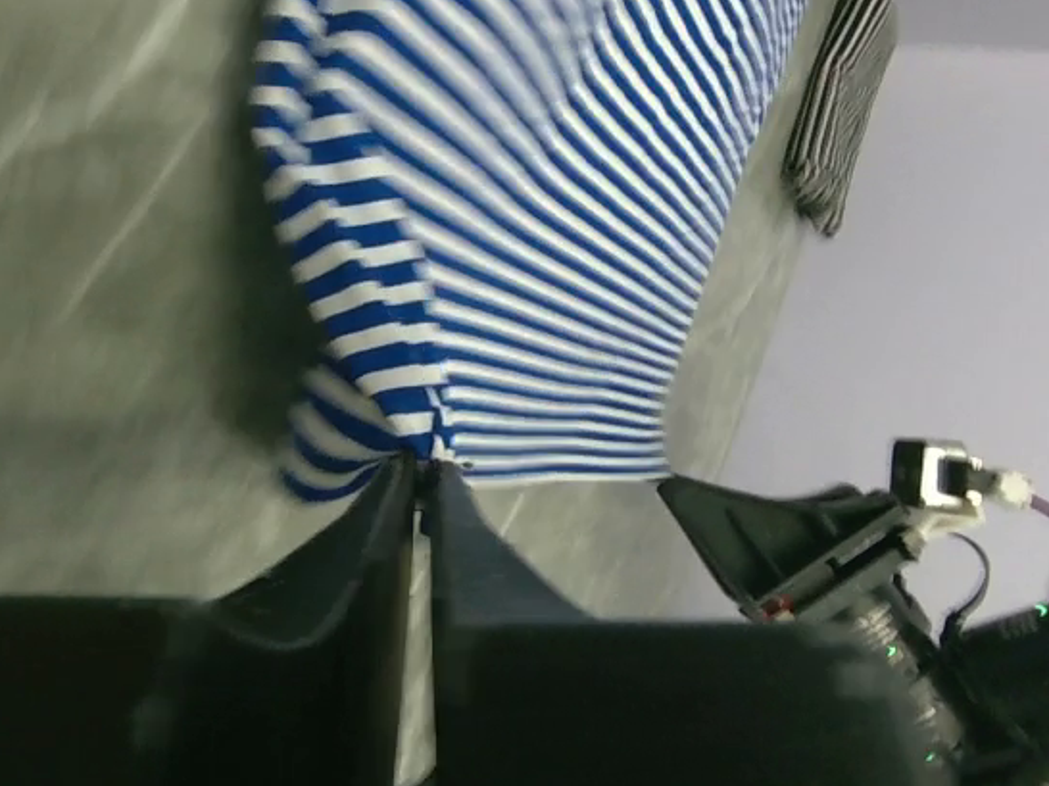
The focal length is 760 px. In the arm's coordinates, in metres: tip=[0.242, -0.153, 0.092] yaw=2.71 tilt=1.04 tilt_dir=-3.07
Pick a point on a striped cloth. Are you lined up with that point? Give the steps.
Striped cloth: pixel (508, 110)
Where the gripper would land, going straight down: (172, 375)
Error right in the image: about 0.138 m
Error up in the image: about 0.052 m
Image right, in the arm's axes = (cos(yaw), sin(yaw)) = (cos(2.71), sin(2.71)) = (-0.908, 0.418)
Image up, in the arm's axes = (-sin(yaw), cos(yaw)) = (-0.418, -0.908)
Move = error right * image right + error up * image up = 0.138 * (-0.908, 0.418) + 0.052 * (-0.418, -0.908) = (-0.147, 0.010) m
Goal = tip + move = (0.242, -0.153) + (-0.147, 0.010) = (0.095, -0.143) m
Length of the move = sqrt((-0.147)^2 + 0.010^2) = 0.147 m
Lined up (within 0.02 m)? 0.147 >= 0.02, so no
